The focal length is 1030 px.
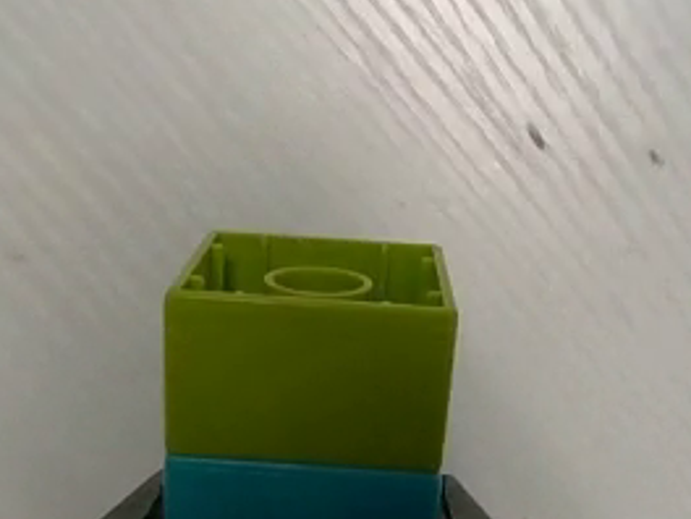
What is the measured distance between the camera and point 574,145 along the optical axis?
0.622 ft

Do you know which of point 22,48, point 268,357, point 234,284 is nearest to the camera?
point 268,357

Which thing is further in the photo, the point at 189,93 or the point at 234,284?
the point at 189,93

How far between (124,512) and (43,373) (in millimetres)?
78

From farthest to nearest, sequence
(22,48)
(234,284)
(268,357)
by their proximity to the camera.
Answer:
(22,48) → (234,284) → (268,357)

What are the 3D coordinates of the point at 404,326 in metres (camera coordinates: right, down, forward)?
(0.006, 0.007, 0.111)

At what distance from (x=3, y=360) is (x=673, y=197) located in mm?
130

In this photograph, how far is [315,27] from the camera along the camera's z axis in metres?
0.188

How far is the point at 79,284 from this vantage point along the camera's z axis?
0.194 metres

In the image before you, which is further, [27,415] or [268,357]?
[27,415]

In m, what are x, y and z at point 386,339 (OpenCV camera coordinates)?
(0.004, 0.009, 0.111)

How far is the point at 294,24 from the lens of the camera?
7.42 inches

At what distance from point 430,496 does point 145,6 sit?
112 millimetres

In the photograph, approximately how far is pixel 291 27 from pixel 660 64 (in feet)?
0.217

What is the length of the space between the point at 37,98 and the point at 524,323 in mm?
99

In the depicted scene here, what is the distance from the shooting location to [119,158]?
0.192 m

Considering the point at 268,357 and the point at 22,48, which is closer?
the point at 268,357

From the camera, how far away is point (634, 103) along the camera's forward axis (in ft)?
0.619

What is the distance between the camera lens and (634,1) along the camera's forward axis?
187 millimetres

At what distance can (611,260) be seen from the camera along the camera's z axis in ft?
0.629

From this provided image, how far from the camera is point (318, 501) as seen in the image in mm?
116

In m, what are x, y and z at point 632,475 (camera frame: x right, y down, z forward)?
(0.056, 0.042, 0.196)

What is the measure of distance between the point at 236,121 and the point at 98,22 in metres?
0.030
